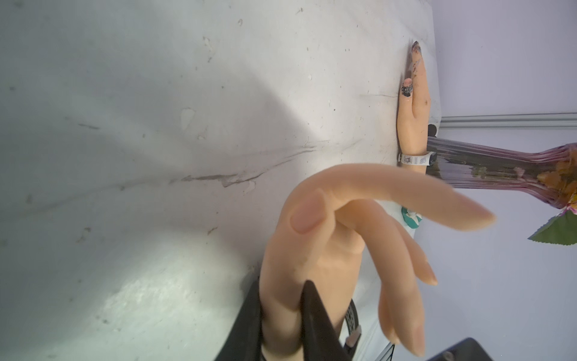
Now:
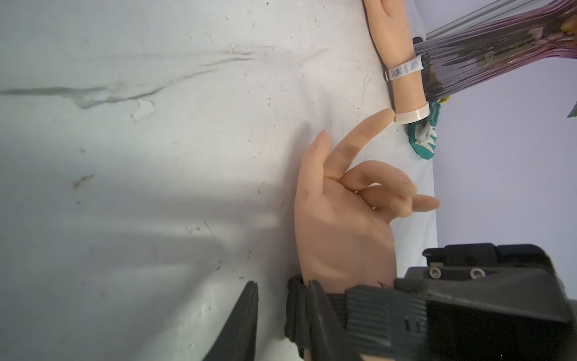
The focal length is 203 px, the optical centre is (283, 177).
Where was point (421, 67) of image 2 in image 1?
[428, 164]
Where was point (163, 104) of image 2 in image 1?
[260, 183]
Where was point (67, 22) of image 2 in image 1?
[232, 135]
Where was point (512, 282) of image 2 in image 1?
moved
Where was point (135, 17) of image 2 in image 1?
[263, 129]
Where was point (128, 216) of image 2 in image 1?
[224, 253]
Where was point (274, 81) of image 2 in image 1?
[323, 165]
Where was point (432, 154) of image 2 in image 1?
[416, 226]
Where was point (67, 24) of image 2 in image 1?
[232, 137]
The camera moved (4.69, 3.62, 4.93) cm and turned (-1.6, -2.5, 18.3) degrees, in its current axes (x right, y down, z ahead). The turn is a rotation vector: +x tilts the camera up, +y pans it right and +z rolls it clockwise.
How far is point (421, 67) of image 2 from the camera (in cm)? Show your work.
Match in image 1: (428, 164)
Lens distortion: small, but non-square pixels can throw off triangulation
Estimated depth: about 28.6 cm
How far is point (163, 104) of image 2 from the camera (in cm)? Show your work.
Match in image 1: (260, 183)
Lens distortion: small
Corrected for the turn = (260, 183) rotated by (1.6, 2.5, -18.3) degrees = (271, 183)
Shift in x = 271 - 163 = 108 px
Pixels from centre = 271 - 283 = -12 px
Depth = (focal length * move right - pixels from centre * move ahead) / shift = (203 * 4.69 - (-12) * 4.93) / 108 = (952.07 - (-59.16)) / 108 = 1011.23 / 108 = 9.4 cm
